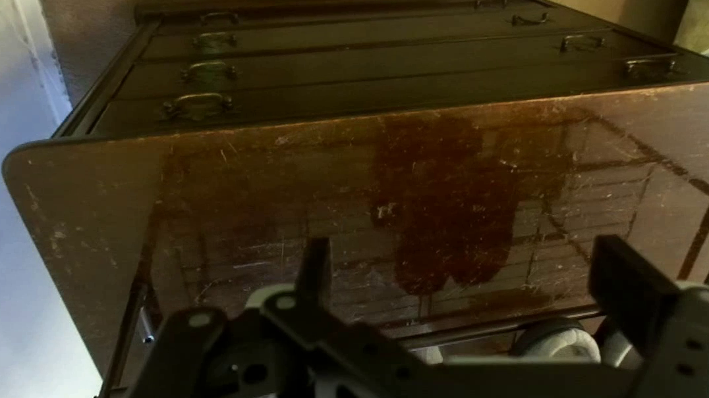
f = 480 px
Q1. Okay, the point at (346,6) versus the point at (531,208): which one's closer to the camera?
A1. The point at (531,208)

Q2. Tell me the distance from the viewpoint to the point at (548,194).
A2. 60.4 centimetres

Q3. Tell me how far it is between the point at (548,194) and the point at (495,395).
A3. 57.1 centimetres

